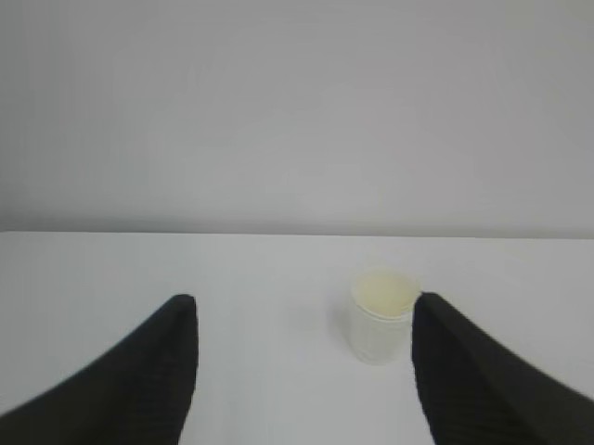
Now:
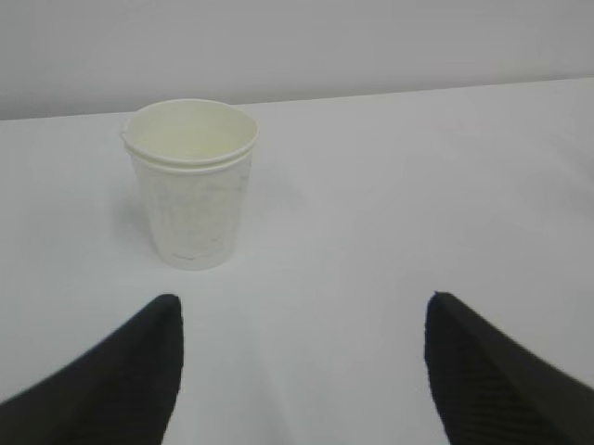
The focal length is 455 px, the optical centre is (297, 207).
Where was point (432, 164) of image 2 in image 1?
[546, 315]
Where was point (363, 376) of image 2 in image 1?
out of view
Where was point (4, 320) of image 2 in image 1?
[277, 370]
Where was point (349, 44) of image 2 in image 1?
[497, 202]
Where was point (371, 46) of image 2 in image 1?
[516, 205]
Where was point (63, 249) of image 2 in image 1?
[302, 334]
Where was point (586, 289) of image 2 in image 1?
out of view
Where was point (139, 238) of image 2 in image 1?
[340, 335]
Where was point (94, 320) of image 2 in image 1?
[318, 381]
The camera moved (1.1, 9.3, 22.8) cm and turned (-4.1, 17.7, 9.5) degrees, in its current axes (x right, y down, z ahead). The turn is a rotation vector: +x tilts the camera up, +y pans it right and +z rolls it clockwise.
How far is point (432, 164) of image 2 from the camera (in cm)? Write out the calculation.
Same point in image 1: (546, 315)
Lens distortion: small
Without the rotation = (546, 315) rotated by (4.1, -17.7, -9.5) degrees = (394, 245)
Shift in y = 245 − 164 = 81 px
Pixels from centre = 245 − 207 = 38 px
Depth = (focal length × move down − pixels from centre × move ahead) ÷ shift = (455 × 9.3 − 38 × 22.8) ÷ 81 = (4231.5 − 866.4) ÷ 81 = 3365.1 ÷ 81 = 41.5 cm
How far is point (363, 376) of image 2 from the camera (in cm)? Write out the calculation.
Same point in image 1: out of view, so can't triangulate
Depth by eye ≈ 23.7 cm
